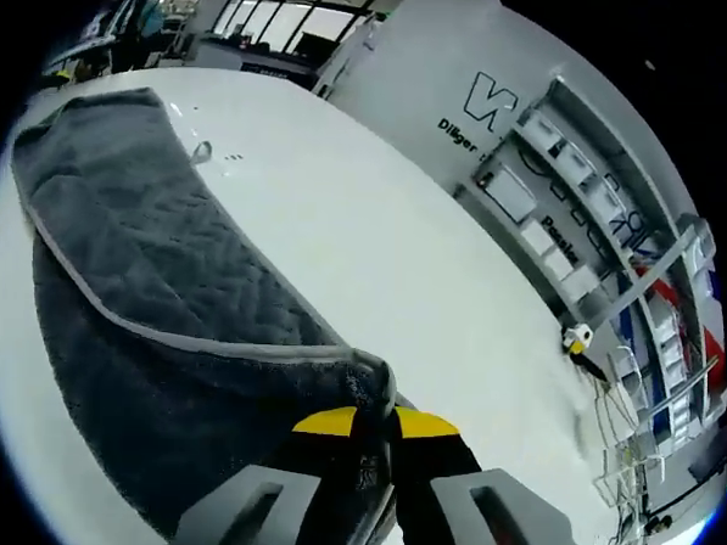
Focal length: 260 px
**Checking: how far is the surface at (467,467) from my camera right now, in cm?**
6 centimeters

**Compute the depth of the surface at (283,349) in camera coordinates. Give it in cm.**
14 centimeters

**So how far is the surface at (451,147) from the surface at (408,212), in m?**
2.12 meters

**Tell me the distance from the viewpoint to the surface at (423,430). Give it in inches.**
3 inches

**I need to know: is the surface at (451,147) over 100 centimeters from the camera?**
Yes

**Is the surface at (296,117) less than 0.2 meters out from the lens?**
No

